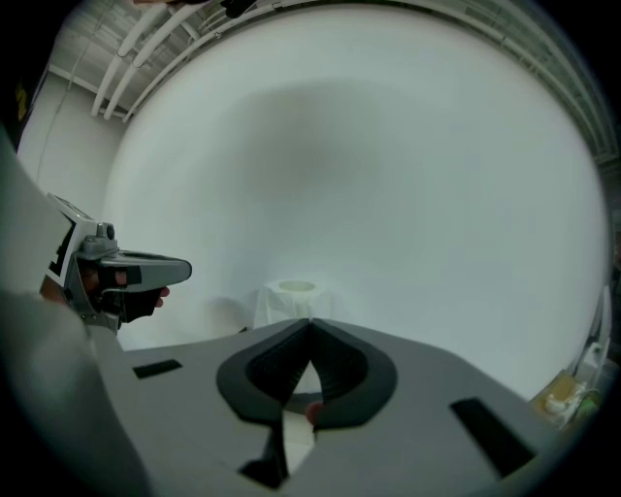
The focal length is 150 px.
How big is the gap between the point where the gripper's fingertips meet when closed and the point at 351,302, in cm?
9.3

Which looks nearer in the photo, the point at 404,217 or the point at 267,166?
the point at 404,217

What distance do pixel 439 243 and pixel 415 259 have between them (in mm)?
40

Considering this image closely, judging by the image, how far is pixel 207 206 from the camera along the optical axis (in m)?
0.225

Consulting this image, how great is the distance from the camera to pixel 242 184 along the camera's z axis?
8.27 inches

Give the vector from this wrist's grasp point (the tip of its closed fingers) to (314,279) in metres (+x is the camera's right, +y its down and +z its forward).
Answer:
(0.011, -0.011, 0.081)

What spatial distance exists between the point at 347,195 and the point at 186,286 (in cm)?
33.7

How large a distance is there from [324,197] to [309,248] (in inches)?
2.76

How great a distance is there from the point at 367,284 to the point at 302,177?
16.7cm

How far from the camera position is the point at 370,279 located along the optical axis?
0.569 feet

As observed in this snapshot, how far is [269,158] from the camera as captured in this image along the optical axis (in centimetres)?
20.1

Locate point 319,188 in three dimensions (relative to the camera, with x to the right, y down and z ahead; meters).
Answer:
(0.010, -0.077, 0.186)

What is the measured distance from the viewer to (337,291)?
181 millimetres

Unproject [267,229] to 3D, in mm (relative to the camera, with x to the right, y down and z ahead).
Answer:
(-63, -24, 200)

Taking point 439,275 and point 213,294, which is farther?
point 213,294

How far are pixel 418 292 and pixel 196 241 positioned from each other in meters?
0.364

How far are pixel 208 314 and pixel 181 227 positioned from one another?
0.182 metres

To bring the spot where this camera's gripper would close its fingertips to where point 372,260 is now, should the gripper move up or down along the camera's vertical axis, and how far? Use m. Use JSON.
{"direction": "up", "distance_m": 0.036}

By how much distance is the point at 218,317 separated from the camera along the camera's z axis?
21.9cm

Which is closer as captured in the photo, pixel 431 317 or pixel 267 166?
pixel 431 317

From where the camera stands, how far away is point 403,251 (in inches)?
6.50

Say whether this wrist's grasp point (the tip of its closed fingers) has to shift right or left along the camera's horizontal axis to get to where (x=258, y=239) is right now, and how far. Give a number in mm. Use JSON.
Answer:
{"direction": "left", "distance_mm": 70}

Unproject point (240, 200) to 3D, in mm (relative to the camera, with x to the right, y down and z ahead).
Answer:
(-112, -72, 210)

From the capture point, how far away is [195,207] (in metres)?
0.232

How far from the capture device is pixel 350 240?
178 millimetres
